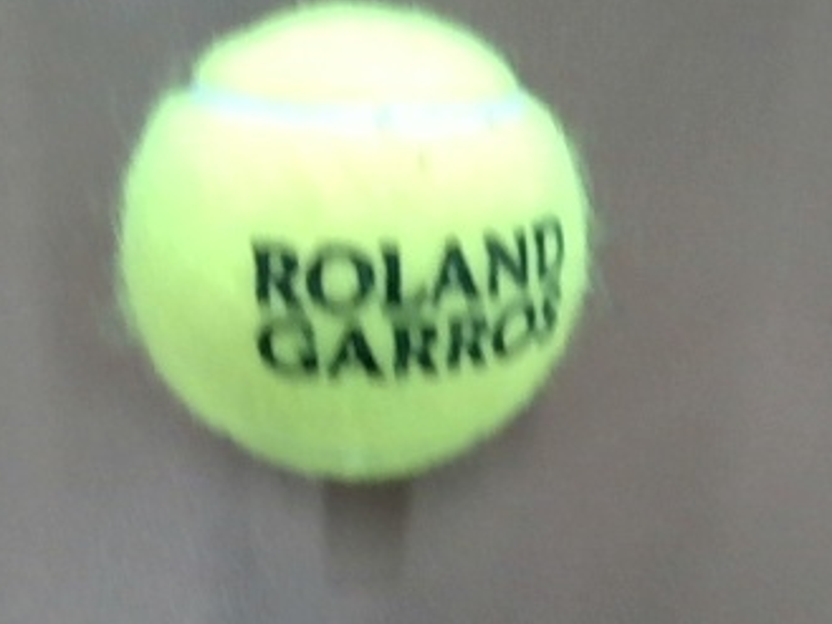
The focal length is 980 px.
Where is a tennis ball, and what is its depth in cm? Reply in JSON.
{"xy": [357, 238], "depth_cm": 12.5}
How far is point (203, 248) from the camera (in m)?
0.127
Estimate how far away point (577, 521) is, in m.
0.200
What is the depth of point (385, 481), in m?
0.195
